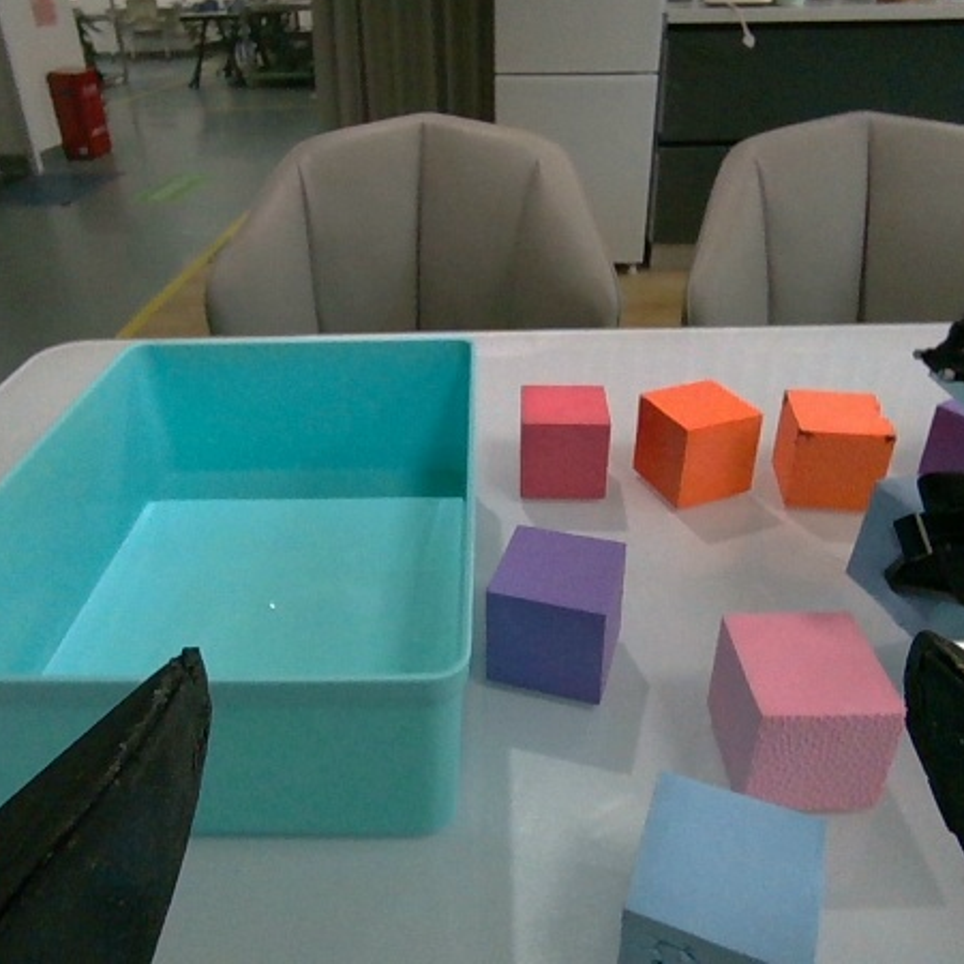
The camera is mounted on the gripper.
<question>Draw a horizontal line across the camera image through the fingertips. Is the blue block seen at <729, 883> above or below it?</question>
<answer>below</answer>
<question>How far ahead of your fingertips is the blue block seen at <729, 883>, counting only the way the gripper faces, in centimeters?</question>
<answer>9.4 cm</answer>
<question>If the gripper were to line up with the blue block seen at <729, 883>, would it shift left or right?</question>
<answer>right</answer>
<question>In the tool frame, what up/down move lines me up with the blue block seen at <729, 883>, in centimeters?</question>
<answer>down by 18.8 cm</answer>
